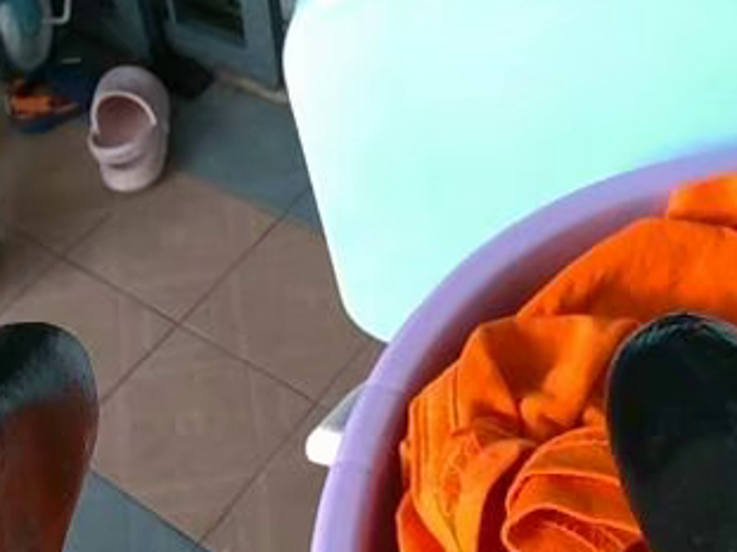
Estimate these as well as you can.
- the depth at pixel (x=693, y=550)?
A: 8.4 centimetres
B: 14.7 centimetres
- A
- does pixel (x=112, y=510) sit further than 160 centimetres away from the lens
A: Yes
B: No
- B
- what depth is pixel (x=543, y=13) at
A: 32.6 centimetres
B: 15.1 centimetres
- A
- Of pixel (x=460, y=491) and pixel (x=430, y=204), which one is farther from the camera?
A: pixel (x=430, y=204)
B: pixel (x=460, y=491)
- A
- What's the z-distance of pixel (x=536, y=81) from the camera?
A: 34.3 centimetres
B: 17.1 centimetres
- A
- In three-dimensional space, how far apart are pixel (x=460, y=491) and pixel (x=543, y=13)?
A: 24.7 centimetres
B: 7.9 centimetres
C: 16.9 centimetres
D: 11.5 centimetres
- C
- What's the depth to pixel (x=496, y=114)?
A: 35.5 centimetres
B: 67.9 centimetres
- A
